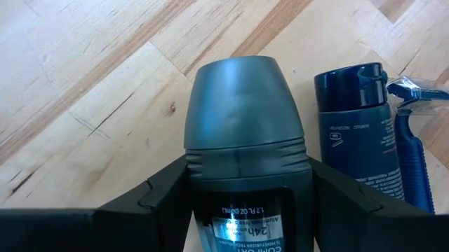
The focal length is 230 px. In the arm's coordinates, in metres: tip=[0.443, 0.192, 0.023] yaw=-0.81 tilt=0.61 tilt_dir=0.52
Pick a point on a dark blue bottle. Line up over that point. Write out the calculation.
Dark blue bottle: at (353, 119)
Going straight down, the gripper lands at: (246, 167)
Error right in the picture ~ 0.038 m
Error up in the picture ~ 0.016 m
Picture right, in the arm's axes = (cos(yaw), sin(yaw)) = (cos(-0.81), sin(-0.81)) = (0.689, -0.724)
Picture up, in the arm's axes = (-sin(yaw), cos(yaw)) = (0.724, 0.689)
Move = error right * picture right + error up * picture up = 0.038 * (0.689, -0.724) + 0.016 * (0.724, 0.689) = (0.038, -0.016) m
New position = tip + move = (0.443, 0.192) + (0.038, -0.016) = (0.481, 0.176) m
Distance to move = sqrt(0.038**2 + (-0.016)**2) = 0.041 m
Already lined up (within 0.02 m)? 0.041 >= 0.02, so no
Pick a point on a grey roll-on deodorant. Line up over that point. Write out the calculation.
Grey roll-on deodorant: at (242, 119)
Going straight down, the gripper lands at: (246, 167)
Error right in the picture ~ -0.011 m
Error up in the picture ~ 0.013 m
Picture right, in the arm's axes = (cos(yaw), sin(yaw)) = (cos(-0.81), sin(-0.81)) = (0.689, -0.724)
Picture up, in the arm's axes = (-sin(yaw), cos(yaw)) = (0.724, 0.689)
Move = error right * picture right + error up * picture up = -0.011 * (0.689, -0.724) + 0.013 * (0.724, 0.689) = (0.002, 0.017) m
New position = tip + move = (0.443, 0.192) + (0.002, 0.017) = (0.445, 0.209) m
Distance to move = sqrt(0.002**2 + 0.017**2) = 0.017 m
Already lined up (within 0.02 m)? 0.017 < 0.02, so yes
